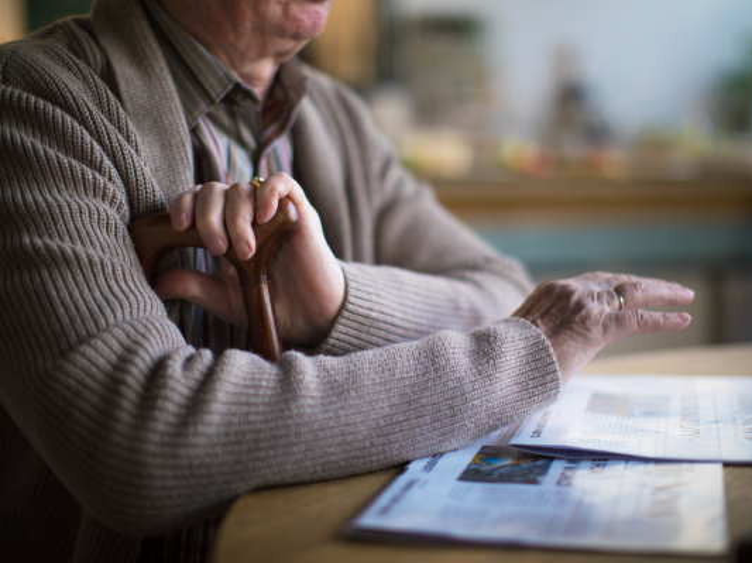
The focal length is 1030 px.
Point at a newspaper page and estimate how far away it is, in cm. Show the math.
Position in the image: (552, 503)
Endpoints: (380, 497), (724, 508)
Size in pixels = sqrt((724 - 380)^2 + (508 - 497)^2) = 344 px
Actual size ≈ 24.5 cm
Depth = focal length * actual size / size in pixels = 1030 * 24.5 / 344 = 73.4 cm
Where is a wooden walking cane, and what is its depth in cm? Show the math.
Position in the image: (249, 270)
Endpoints: (140, 218), (271, 294)
Size in pixels = sqrt((271 - 140)^2 + (294 - 218)^2) = 151 px
Actual size ≈ 13.1 cm
Depth = focal length * actual size / size in pixels = 1030 * 13.1 / 151 = 89.4 cm
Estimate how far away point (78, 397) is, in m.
0.76
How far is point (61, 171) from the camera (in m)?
0.86
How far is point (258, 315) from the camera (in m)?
0.90
